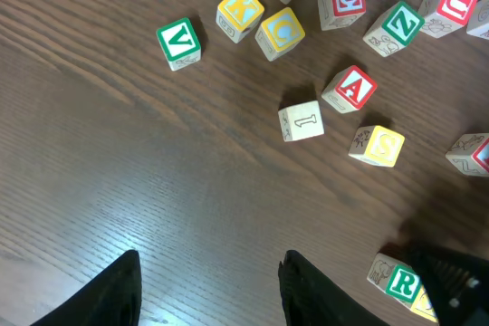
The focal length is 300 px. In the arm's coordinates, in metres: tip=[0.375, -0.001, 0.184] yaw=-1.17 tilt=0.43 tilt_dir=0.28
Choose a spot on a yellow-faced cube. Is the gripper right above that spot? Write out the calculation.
Yellow-faced cube: pixel (376, 145)
Spot straight below the gripper: (196, 192)
Offset right in the picture ≈ 0.158 m
Offset up in the picture ≈ 0.048 m
Picture right, in the arm's axes = (cos(yaw), sin(yaw)) = (cos(-1.17), sin(-1.17)) = (0.390, -0.921)
Picture up, in the arm's axes = (-sin(yaw), cos(yaw)) = (0.921, 0.390)
Move = offset right × picture right + offset up × picture up = 0.158 × (0.390, -0.921) + 0.048 × (0.921, 0.390) = (0.106, -0.127) m
New position = tip + move = (0.375, -0.001) + (0.106, -0.127) = (0.481, -0.128) m
Length of the move = √(0.106² + (-0.127)²) = 0.165 m
Lined up (within 0.02 m)? 0.165 ≥ 0.02, so no
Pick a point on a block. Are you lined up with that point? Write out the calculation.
Block: pixel (280, 35)
Spot straight below the gripper: (196, 192)
Offset right in the picture ≈ 0.070 m
Offset up in the picture ≈ 0.141 m
Picture right, in the arm's axes = (cos(yaw), sin(yaw)) = (cos(-1.17), sin(-1.17)) = (0.390, -0.921)
Picture up, in the arm's axes = (-sin(yaw), cos(yaw)) = (0.921, 0.390)
Move = offset right × picture right + offset up × picture up = 0.070 × (0.390, -0.921) + 0.141 × (0.921, 0.390) = (0.157, -0.009) m
New position = tip + move = (0.375, -0.001) + (0.157, -0.009) = (0.532, -0.010) m
Length of the move = √(0.157² + (-0.009)²) = 0.157 m
Lined up (within 0.02 m)? 0.157 ≥ 0.02, so no
